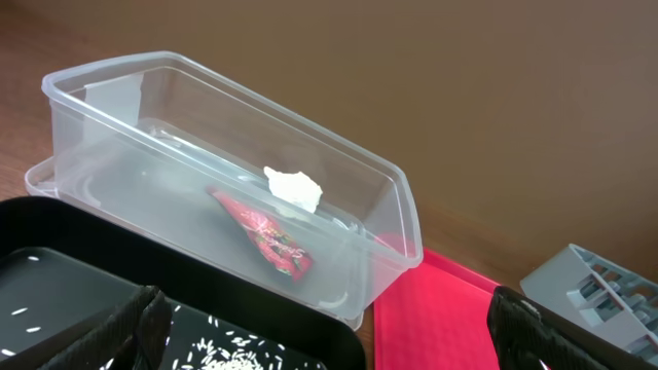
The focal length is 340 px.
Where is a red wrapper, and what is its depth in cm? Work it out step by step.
Location: (265, 235)
Edge pixels: (220, 191), (304, 272)
Span in the image = √((304 − 220)² + (272 − 191)²) = 117 px
Actual span ≈ 9.8 cm
Depth = focal length × actual span / span in the image = 340 × 9.8 / 117 = 28.5 cm
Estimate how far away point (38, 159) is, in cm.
30.5
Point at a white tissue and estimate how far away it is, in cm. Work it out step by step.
Location: (293, 189)
Edge pixels: (265, 173), (319, 198)
Span in the image = √((319 − 265)² + (198 − 173)²) = 60 px
Actual span ≈ 6.8 cm
Depth = focal length × actual span / span in the image = 340 × 6.8 / 60 = 38.5 cm
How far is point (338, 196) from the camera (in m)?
0.442
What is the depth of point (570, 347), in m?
0.063
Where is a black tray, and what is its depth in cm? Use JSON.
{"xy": [62, 298], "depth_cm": 21.9}
